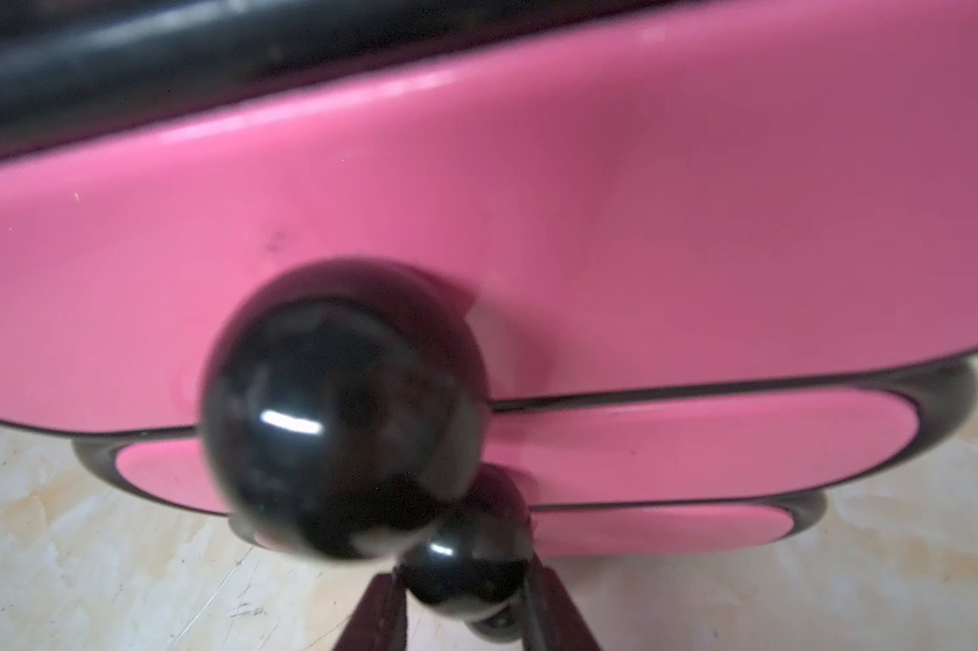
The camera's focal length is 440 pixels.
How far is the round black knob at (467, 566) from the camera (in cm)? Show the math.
Actual size ~ 2.7 cm
Edge pixels: (431, 607), (524, 503)
Size in pixels = sqrt((524 - 431)**2 + (607 - 503)**2) = 140 px
Distance = focal length * actual size / size in pixels = 440 * 2.7 / 140 = 8.5 cm
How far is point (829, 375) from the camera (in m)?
0.067
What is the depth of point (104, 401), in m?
0.080
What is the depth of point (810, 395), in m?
0.071
